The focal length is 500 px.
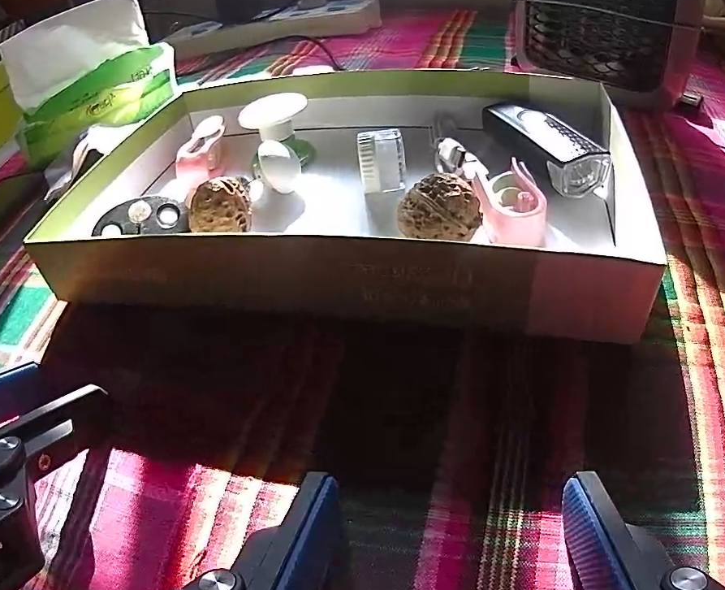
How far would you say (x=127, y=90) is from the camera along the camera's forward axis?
0.331 metres

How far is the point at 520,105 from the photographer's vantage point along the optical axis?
0.232m

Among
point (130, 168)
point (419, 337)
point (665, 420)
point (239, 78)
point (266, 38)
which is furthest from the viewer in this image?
point (266, 38)

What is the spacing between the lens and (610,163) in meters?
0.191

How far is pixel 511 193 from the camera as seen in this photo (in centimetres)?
18.8

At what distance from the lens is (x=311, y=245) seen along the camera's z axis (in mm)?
148

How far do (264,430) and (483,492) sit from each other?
66 millimetres

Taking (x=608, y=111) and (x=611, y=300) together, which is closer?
(x=611, y=300)

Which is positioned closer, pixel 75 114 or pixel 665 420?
pixel 665 420

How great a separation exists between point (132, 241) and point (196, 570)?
4.36 inches

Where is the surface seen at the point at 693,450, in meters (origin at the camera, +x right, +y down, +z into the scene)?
(0.093, 0.043, 0.114)

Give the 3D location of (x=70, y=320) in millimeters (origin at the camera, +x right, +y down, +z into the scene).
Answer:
(-133, 7, 198)

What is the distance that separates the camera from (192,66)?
46.8 centimetres

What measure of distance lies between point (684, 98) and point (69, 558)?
1.314 feet

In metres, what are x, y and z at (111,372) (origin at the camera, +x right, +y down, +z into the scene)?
(-0.096, 0.026, 0.171)

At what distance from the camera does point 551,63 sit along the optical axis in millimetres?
279

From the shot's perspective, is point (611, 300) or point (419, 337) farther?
point (419, 337)

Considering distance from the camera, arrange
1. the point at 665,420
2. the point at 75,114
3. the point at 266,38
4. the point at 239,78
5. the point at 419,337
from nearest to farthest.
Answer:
1. the point at 665,420
2. the point at 419,337
3. the point at 75,114
4. the point at 239,78
5. the point at 266,38

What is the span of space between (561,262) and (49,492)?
0.586ft

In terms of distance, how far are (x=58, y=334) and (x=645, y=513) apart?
231 mm

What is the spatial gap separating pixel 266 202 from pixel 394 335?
103 mm

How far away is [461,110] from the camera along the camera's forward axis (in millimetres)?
250

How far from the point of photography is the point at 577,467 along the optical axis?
11.9cm
